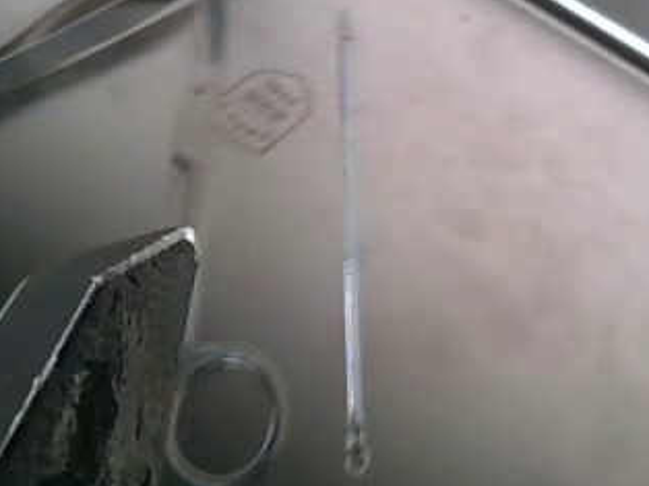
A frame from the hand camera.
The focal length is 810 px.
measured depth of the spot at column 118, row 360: 7.7 centimetres
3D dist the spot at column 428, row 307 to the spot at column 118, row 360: 8.8 centimetres
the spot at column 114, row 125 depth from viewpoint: 18.2 centimetres
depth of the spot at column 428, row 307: 15.6 centimetres
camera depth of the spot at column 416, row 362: 15.0 centimetres
